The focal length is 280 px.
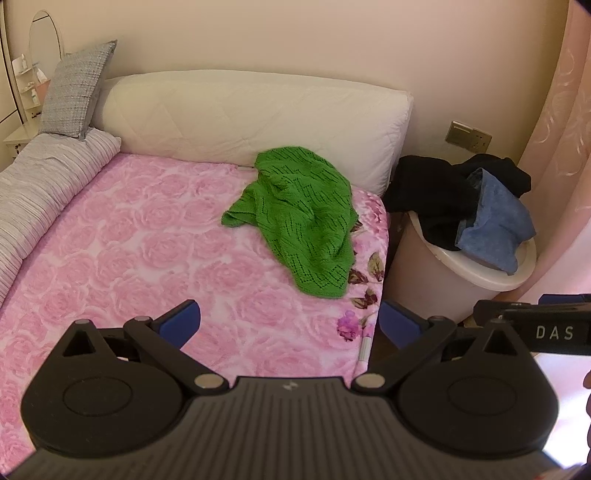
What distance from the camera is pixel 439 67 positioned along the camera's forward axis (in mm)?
626

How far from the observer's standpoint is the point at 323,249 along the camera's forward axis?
56.3 centimetres

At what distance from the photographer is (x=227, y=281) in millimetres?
561

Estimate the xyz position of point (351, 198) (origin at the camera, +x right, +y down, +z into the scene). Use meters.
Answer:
(0.149, -0.091, 0.659)

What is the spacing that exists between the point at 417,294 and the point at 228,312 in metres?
0.578

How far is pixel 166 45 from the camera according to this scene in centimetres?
73.5

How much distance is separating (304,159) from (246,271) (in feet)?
1.075

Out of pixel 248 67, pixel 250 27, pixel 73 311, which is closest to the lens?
pixel 73 311

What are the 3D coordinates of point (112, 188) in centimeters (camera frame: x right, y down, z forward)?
(-57.0, -15.3, 75.0)

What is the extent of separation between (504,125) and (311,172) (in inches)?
27.57

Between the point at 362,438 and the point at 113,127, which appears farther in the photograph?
the point at 113,127

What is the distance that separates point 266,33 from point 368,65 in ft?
1.064

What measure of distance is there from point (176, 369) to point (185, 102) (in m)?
0.843

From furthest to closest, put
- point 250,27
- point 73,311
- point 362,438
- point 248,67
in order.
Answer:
point 248,67, point 250,27, point 73,311, point 362,438

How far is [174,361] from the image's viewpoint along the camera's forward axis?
6.8cm

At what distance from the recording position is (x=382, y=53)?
651 mm

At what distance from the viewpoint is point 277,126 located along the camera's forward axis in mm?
705

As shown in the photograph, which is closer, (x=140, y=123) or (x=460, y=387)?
(x=460, y=387)

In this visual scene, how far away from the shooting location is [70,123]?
2.266 feet

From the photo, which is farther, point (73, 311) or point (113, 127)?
point (113, 127)

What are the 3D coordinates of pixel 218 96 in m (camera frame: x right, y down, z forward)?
(-0.204, -0.401, 0.705)

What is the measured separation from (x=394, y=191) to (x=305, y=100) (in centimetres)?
35.7

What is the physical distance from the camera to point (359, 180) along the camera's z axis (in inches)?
29.48
